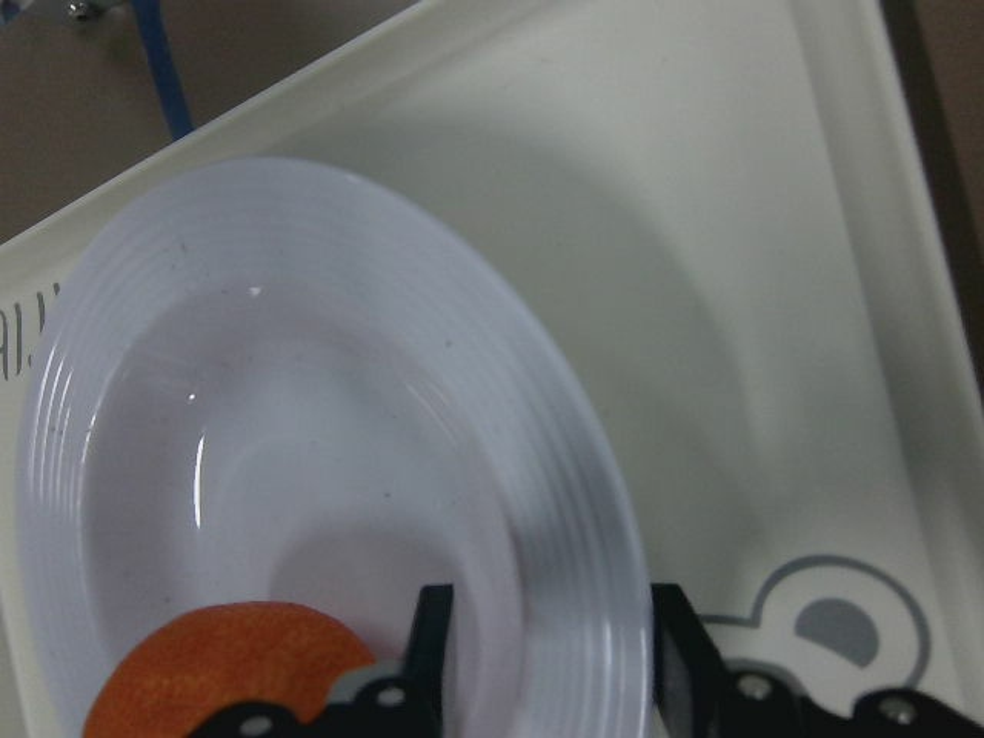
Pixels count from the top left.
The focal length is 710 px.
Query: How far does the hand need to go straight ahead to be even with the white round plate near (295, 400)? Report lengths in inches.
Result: 2.6 in
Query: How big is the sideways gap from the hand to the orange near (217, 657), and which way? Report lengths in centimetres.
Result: left 7.8 cm
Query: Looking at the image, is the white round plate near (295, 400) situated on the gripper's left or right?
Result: left
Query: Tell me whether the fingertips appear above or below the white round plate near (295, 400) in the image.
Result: below
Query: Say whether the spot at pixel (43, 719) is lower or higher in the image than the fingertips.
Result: lower
